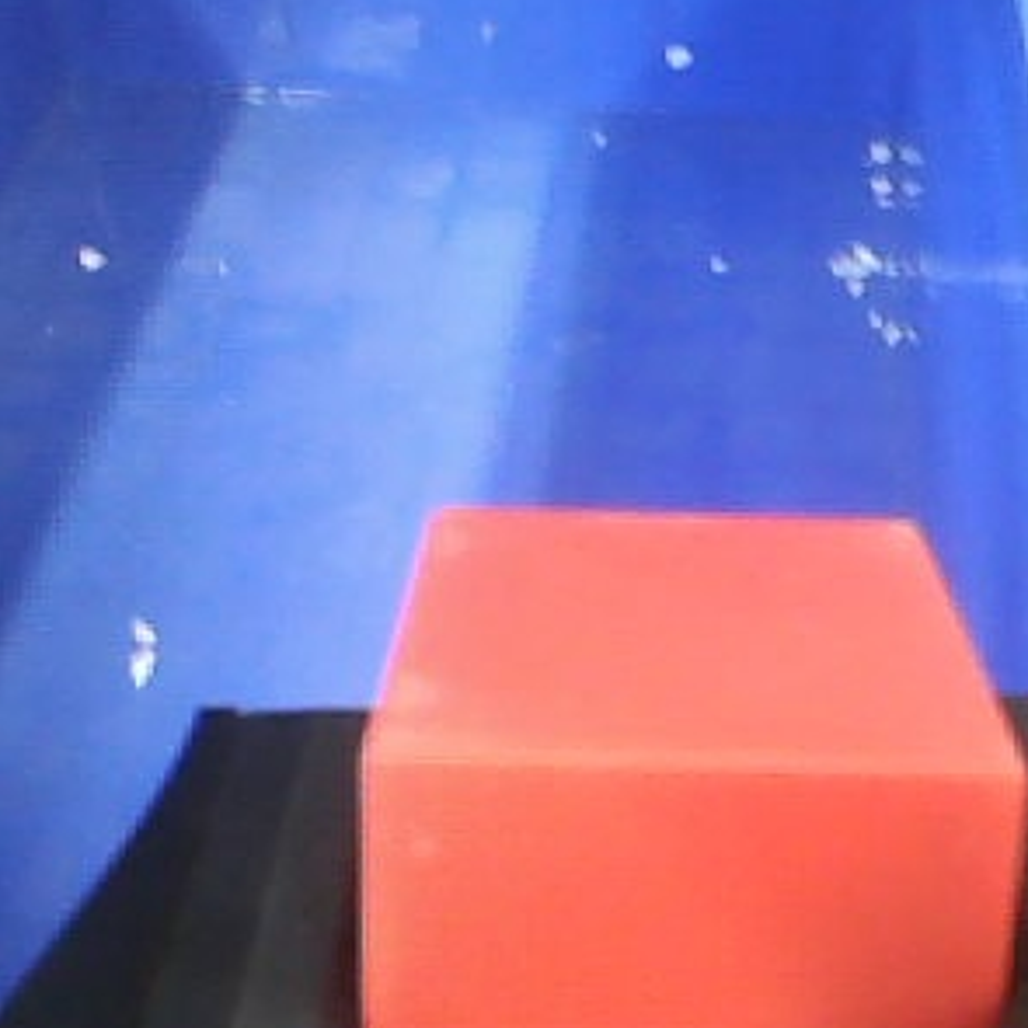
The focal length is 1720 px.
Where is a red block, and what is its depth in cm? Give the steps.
Location: (702, 778)
Edge pixels: (364, 878), (1019, 878)
Apparent size = 1019 - 364 = 655 px
True size ≈ 3.2 cm
Distance from the camera = focal length · true size / apparent size = 1720 · 3.2 / 655 = 8.4 cm
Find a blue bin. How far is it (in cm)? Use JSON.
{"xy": [189, 106], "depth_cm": 63.4}
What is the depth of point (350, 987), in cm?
8.5
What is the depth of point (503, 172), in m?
0.608
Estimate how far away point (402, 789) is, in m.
0.083
